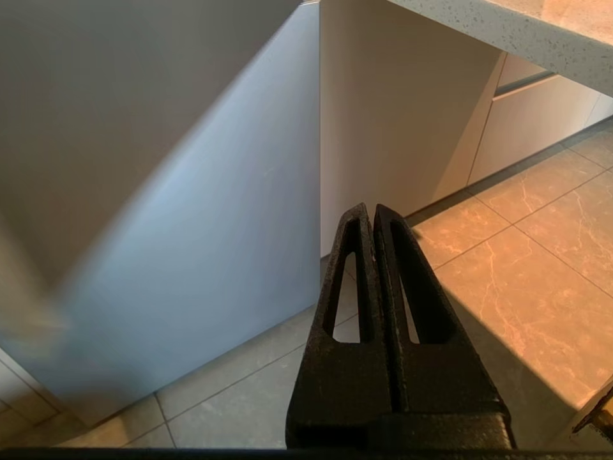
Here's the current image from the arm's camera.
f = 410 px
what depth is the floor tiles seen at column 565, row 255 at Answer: 1.182 m
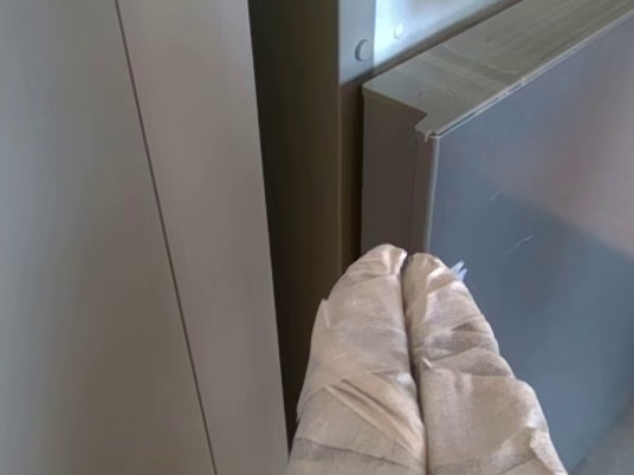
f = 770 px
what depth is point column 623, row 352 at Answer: 0.902 m
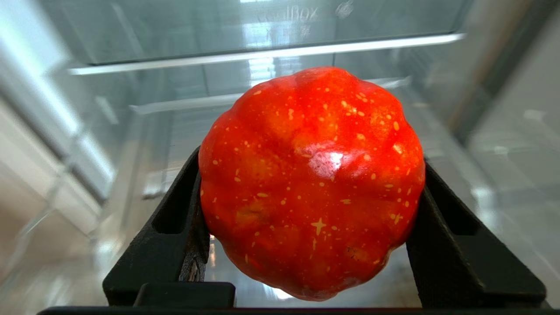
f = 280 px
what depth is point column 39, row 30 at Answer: 0.275 m
